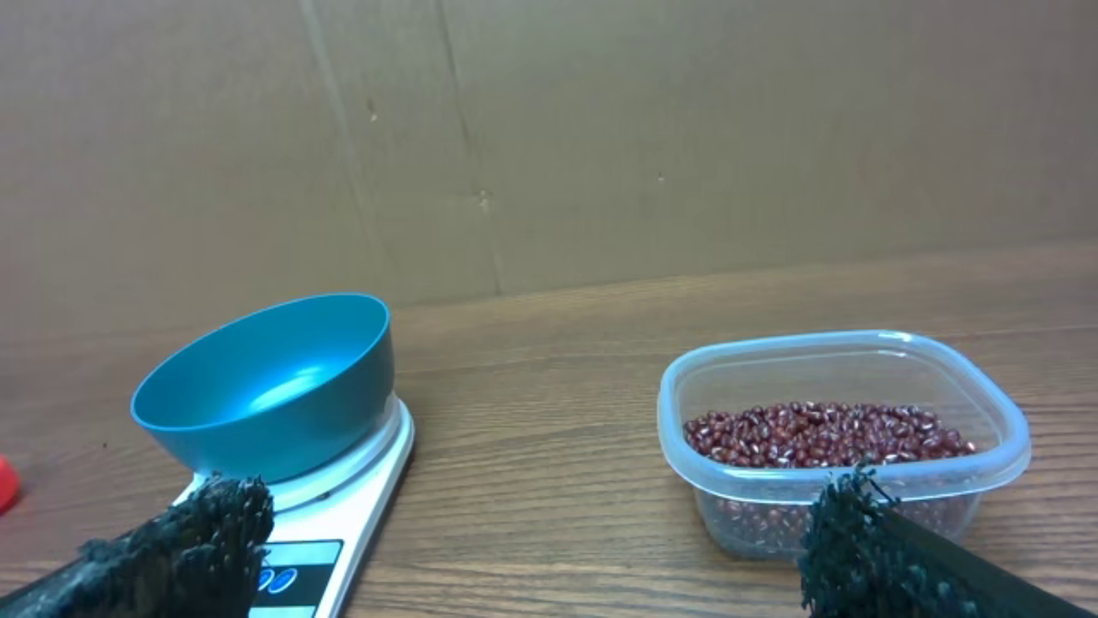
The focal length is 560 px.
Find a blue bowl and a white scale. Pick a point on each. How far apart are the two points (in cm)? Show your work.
Blue bowl: at (311, 405), depth ≈ 32.0 cm
White scale: at (330, 500), depth ≈ 34.8 cm
Offset in the image plane ≈ 6.4 cm
Depth offset = 34.8 - 32.0 = 2.8 cm
Straight-line distance = √(offset in the image plane² + depth offset²) = √(6.4² + 2.8²) = 7.0 cm
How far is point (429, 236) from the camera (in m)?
0.638
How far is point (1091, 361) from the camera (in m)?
0.374
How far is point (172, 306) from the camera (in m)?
0.732
